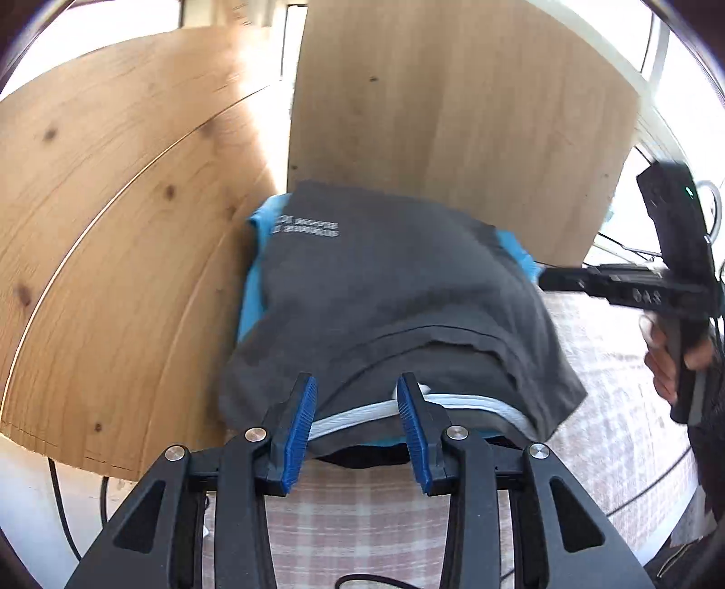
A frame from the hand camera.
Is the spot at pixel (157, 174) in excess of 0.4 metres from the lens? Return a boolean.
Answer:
false
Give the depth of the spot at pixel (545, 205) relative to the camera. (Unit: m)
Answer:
The spot at pixel (545, 205) sits about 0.368 metres away.
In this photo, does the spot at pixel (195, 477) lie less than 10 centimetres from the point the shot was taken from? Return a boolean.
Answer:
true
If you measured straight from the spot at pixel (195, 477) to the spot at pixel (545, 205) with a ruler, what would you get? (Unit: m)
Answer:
Somewhere around 0.521 metres.
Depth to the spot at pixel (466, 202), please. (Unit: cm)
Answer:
That's 37.1 centimetres.
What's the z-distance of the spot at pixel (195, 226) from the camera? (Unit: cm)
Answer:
Roughly 22.9 centimetres from the viewpoint.
